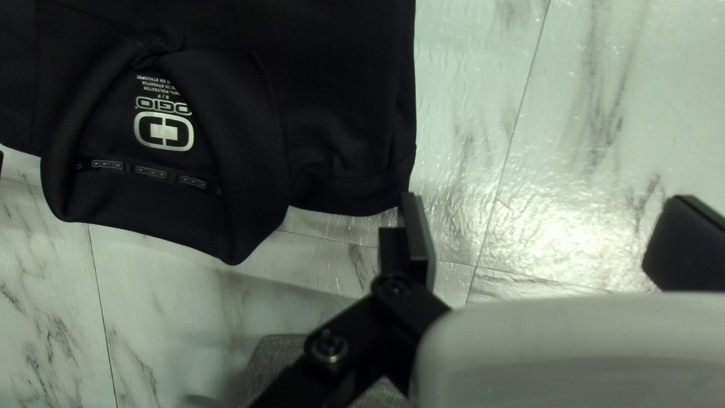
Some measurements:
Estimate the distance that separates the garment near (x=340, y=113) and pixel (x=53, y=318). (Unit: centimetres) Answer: 34.2 centimetres
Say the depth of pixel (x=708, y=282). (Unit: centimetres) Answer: 11.8 centimetres
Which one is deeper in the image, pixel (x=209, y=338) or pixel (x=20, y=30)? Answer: pixel (x=209, y=338)
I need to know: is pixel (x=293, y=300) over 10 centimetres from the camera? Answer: yes
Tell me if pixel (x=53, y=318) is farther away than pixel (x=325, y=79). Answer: yes
